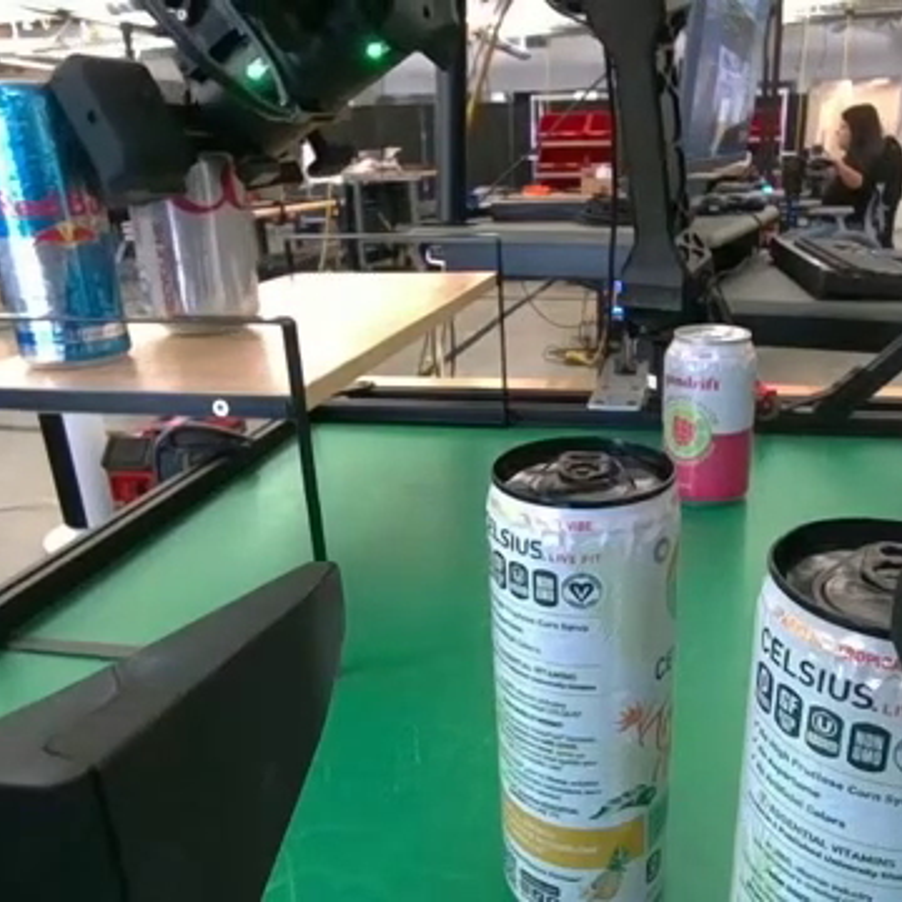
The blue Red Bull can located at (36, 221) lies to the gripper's left.
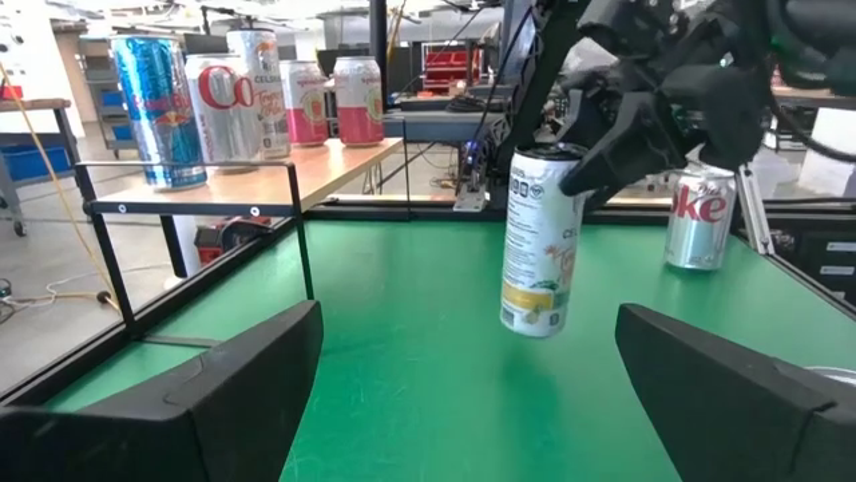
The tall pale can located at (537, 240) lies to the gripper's right.
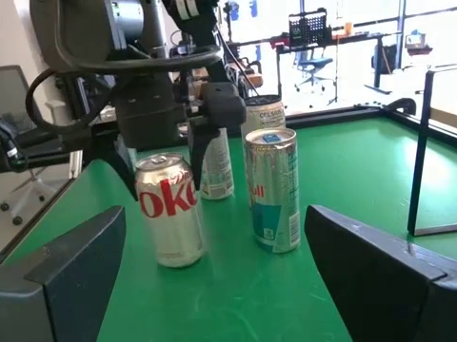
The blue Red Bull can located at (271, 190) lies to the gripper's right.
